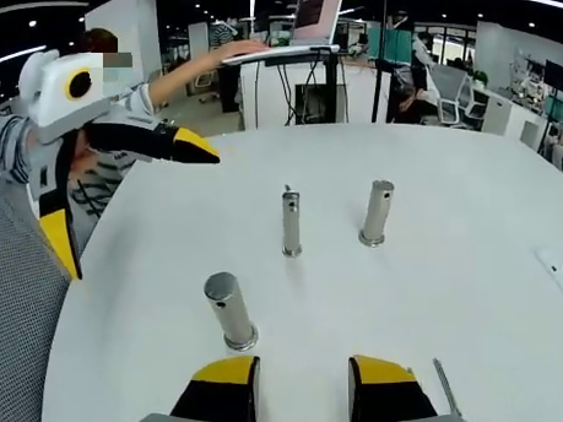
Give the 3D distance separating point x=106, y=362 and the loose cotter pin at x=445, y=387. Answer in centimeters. 26.8 centimeters.
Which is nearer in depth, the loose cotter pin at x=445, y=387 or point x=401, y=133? The loose cotter pin at x=445, y=387.
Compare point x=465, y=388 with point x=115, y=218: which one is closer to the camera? Point x=465, y=388.
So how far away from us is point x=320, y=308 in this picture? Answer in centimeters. 19.3 centimeters.
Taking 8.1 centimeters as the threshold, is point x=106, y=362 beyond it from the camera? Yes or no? Yes.
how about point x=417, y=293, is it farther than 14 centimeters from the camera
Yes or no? Yes.
